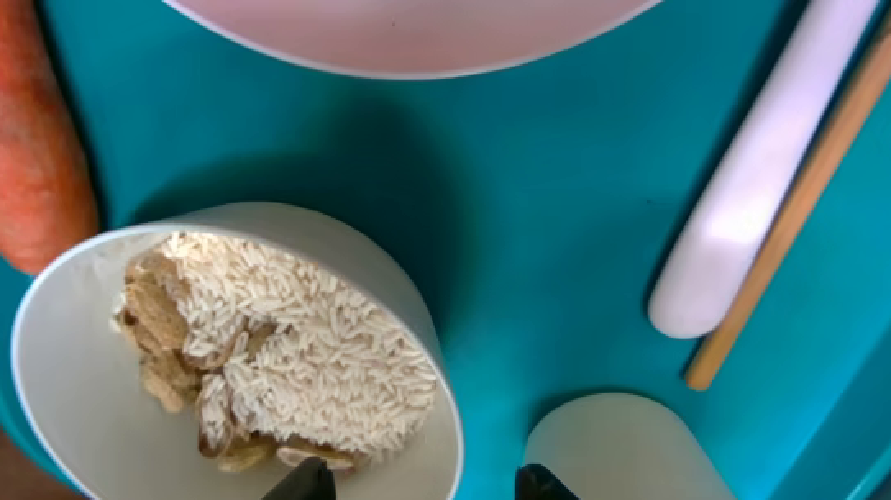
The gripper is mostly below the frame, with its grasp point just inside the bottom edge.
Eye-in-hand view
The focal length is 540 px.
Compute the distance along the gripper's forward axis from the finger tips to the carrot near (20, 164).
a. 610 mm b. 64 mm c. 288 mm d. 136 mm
b
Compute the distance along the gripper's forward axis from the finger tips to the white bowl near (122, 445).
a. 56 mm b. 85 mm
a
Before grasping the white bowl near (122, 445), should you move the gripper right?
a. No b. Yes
a
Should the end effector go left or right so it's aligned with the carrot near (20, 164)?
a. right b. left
b
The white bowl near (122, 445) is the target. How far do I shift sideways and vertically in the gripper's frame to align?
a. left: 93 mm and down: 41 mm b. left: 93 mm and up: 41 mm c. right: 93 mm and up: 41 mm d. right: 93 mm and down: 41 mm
a
